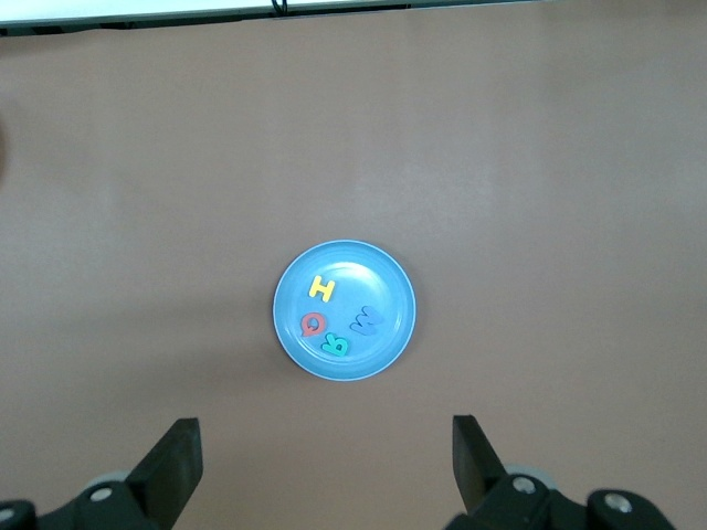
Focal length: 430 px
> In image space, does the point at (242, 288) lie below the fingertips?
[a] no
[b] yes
a
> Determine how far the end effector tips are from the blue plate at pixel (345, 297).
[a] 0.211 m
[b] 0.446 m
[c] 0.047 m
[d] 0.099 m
b
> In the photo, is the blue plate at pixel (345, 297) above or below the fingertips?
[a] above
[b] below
a
